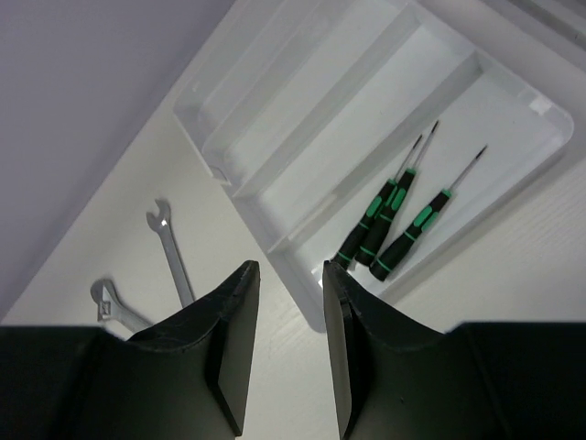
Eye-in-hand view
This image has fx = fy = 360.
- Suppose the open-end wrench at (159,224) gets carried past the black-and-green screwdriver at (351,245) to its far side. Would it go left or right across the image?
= right
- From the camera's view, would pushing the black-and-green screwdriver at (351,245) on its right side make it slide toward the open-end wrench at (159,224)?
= yes
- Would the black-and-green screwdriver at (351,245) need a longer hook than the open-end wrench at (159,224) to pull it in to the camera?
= no
